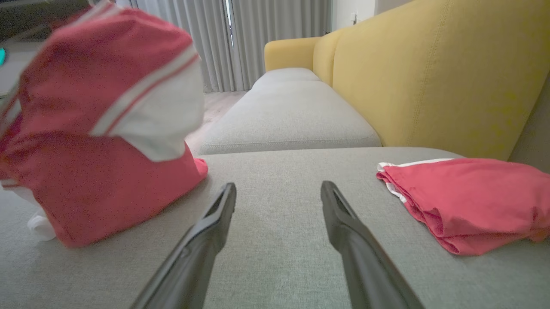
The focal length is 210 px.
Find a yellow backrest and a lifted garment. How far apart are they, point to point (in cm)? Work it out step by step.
Yellow backrest: pixel (429, 77), depth ≈ 46.6 cm
Lifted garment: pixel (99, 128), depth ≈ 18.6 cm
Gap across the image ≈ 53.6 cm
Depth gap = 46.6 - 18.6 = 28.0 cm
Distance = √(gap across the image² + depth gap²) = √(53.6² + 28.0²) = 60.5 cm
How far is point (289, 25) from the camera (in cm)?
314.4
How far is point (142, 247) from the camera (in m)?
0.226
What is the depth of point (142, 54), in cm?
18.8
